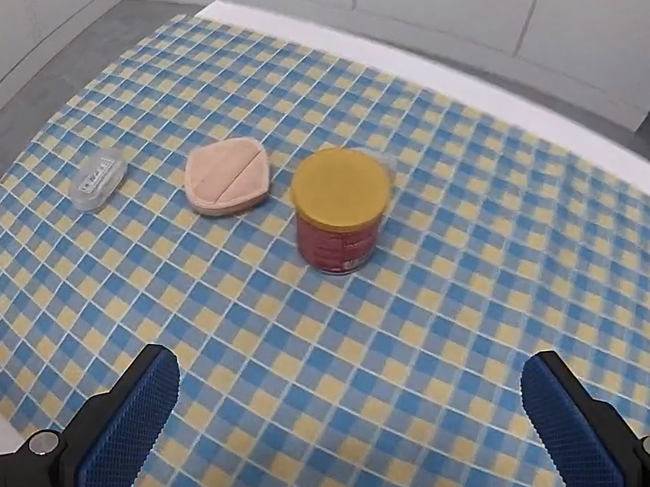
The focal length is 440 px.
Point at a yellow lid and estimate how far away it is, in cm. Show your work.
Location: (339, 189)
Edges: (291, 190), (390, 190)
Apparent span = 390 - 291 = 99 px
Physical span ≈ 5.6 cm
Depth = focal length * physical span / apparent span = 440 * 5.6 / 99 = 24.9 cm
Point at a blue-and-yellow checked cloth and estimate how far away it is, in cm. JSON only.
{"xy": [351, 472], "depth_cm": 22.0}
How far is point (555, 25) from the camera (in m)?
0.958
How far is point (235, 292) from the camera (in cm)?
27.4
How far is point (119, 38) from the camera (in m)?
1.179
